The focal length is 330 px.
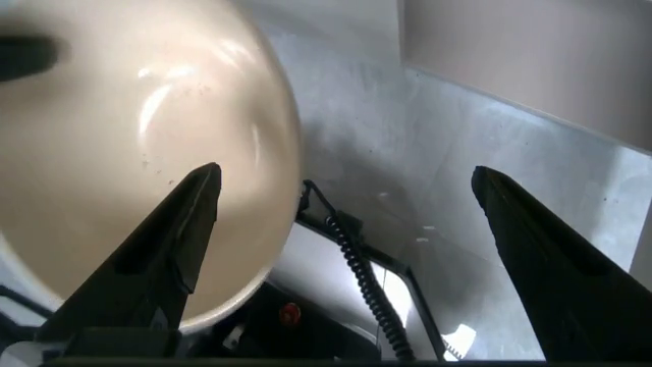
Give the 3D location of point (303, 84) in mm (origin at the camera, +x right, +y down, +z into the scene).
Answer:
(-43, -201, 671)

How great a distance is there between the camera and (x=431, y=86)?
61.0 centimetres

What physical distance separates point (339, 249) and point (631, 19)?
18.95 inches

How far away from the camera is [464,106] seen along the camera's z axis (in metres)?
0.60

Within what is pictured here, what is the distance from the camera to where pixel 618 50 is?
0.43 metres

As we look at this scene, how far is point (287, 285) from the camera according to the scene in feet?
1.51

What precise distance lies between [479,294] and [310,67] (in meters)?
0.55

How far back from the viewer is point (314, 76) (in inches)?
26.10

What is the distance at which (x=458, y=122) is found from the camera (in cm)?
60.8

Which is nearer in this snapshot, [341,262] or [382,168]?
[341,262]

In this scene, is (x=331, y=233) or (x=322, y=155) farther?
(x=322, y=155)

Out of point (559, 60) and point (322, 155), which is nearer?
point (559, 60)

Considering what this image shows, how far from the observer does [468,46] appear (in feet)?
1.58

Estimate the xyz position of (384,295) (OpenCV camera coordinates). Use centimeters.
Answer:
(7.4, 13.7, 41.0)

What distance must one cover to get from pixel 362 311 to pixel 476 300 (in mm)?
322

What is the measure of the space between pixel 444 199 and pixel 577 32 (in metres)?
0.32

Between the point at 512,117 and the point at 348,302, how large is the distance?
17.00 inches

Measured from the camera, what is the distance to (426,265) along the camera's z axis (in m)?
0.65

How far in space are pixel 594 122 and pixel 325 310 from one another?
17.59 inches

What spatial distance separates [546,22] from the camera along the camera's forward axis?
0.45 m

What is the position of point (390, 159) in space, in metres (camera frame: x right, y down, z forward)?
(0.128, -0.047, 0.647)
